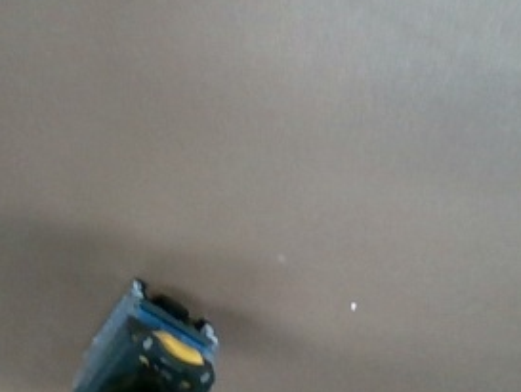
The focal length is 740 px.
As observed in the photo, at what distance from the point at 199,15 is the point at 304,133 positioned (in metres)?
0.05

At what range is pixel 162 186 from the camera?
22.3 centimetres

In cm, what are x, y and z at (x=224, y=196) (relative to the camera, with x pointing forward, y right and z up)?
(22.6, -1.2, 0.0)

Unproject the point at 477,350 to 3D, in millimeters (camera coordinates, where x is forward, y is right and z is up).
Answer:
(250, 69, -50)

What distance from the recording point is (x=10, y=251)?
0.740 feet

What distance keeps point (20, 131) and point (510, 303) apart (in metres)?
0.16

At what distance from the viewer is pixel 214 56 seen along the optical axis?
0.21 metres

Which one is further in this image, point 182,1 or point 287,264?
point 287,264

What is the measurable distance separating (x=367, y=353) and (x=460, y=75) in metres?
0.09

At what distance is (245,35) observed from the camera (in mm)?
212

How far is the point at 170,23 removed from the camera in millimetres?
209

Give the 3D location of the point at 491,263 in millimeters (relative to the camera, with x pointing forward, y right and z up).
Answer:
(241, 70, -21)

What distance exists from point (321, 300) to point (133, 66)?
95 millimetres

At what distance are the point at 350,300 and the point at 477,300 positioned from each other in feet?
0.13

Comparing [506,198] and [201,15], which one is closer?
[201,15]

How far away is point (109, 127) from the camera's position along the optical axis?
21.6cm

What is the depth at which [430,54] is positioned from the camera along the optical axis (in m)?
0.22

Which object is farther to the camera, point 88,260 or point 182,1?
point 88,260

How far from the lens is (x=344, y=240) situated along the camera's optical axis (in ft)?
0.77

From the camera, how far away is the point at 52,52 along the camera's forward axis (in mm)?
208

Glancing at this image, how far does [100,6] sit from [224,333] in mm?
109
